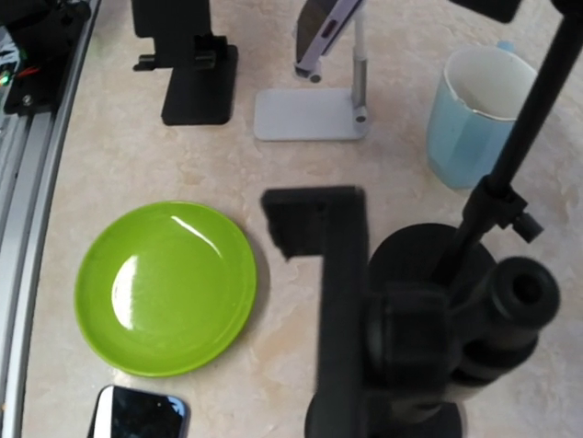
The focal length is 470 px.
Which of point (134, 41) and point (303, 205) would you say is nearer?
point (303, 205)

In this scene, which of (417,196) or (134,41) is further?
(134,41)

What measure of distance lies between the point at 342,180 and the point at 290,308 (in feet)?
0.426

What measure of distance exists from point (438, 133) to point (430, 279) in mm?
120

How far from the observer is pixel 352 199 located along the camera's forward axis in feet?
0.341

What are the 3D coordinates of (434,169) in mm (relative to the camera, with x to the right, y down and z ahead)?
(132, -45, 421)

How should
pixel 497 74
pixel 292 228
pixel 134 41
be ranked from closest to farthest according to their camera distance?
pixel 292 228 < pixel 497 74 < pixel 134 41

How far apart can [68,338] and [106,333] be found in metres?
0.040

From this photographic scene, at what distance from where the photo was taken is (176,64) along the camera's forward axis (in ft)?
1.303

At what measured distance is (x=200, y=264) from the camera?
0.383 m

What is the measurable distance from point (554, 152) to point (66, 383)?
0.498 m

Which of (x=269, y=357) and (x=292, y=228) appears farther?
(x=269, y=357)

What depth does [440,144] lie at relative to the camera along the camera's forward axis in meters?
0.379

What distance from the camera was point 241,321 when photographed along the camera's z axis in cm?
34.7

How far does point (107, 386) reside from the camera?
0.334 meters

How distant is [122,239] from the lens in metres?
0.391

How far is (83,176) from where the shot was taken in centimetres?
44.0

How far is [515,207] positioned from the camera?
23.6cm

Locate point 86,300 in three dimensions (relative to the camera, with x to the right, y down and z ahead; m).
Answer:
(-0.167, 0.066, 0.361)

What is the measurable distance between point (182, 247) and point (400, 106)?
0.857 ft

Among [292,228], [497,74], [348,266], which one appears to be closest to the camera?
[348,266]

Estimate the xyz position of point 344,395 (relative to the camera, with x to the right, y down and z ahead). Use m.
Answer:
(0.009, 0.030, 0.077)

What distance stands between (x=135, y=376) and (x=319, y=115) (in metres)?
0.292
